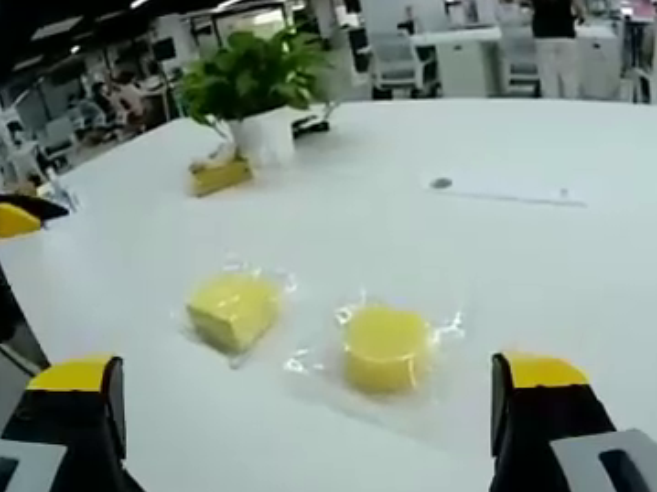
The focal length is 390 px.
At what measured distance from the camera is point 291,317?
0.44 metres

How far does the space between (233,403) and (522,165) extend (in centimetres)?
59.7

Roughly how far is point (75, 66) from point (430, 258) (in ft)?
19.67

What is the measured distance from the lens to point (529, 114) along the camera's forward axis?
2.795ft

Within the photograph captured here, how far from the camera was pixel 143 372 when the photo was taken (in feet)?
1.29

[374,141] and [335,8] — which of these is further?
[335,8]

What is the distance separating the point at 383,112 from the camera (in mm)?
1112

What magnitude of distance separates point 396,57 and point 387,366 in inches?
138.81

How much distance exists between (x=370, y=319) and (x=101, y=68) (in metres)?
5.96

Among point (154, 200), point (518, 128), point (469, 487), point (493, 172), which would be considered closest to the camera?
point (469, 487)

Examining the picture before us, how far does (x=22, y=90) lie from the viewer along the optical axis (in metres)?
3.94

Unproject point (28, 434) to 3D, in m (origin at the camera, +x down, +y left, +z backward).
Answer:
(0.047, 0.067, -0.061)

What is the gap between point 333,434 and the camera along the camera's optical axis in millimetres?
298

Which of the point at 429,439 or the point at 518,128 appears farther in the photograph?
the point at 518,128

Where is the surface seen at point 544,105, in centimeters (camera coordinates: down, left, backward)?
(-36.4, -60.3, -89.5)

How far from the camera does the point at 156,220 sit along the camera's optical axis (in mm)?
761

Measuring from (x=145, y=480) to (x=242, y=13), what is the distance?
578.6 centimetres

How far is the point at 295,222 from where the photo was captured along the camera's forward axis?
0.63 metres

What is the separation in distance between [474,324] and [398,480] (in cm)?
17.7

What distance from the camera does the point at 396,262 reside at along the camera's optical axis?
0.48m

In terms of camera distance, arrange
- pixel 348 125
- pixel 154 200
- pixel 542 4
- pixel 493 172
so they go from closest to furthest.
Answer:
1. pixel 493 172
2. pixel 154 200
3. pixel 348 125
4. pixel 542 4

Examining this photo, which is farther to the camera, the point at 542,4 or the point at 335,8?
the point at 335,8

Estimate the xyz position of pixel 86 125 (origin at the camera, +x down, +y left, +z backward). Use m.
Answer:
(-1.666, 3.530, -4.647)
